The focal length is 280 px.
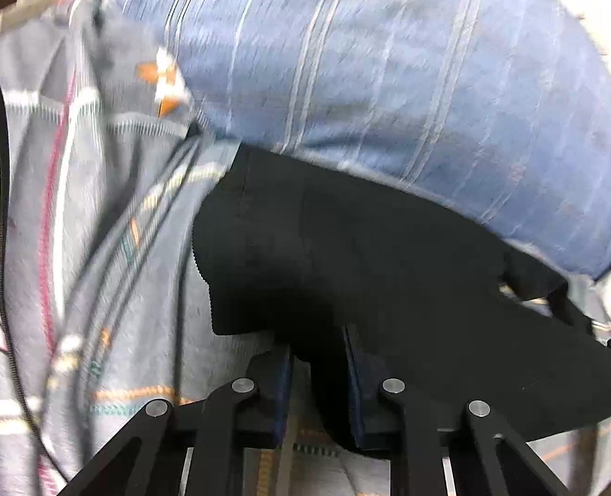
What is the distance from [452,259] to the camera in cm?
23.7

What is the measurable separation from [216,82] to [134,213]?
17.5 cm

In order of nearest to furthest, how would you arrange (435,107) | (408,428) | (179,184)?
(408,428) < (179,184) < (435,107)

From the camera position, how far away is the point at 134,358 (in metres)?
0.135

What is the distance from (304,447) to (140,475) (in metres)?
0.113

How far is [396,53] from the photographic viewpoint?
247mm

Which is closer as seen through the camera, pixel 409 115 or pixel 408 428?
pixel 408 428

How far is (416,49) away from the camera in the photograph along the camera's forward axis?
24.2cm

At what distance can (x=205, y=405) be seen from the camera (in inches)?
2.59

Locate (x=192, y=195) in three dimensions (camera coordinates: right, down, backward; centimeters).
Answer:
(-9.7, -4.6, -23.0)

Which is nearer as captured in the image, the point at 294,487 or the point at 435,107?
the point at 294,487

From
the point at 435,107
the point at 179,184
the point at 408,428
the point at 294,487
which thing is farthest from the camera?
the point at 435,107

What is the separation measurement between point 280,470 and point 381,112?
336 millimetres

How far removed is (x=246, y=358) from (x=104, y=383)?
0.297 feet

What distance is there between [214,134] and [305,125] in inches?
4.27

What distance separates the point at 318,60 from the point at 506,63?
245 millimetres

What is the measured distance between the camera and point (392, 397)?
0.069 m

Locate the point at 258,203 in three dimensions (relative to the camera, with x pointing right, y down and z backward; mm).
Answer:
(-37, -35, -218)

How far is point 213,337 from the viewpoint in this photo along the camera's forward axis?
159 mm

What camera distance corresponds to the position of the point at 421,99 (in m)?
0.275

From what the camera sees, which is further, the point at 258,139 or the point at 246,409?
the point at 258,139

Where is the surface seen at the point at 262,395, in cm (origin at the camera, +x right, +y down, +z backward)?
(-1.3, 4.3, -7.5)

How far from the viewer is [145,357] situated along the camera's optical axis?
0.449 ft
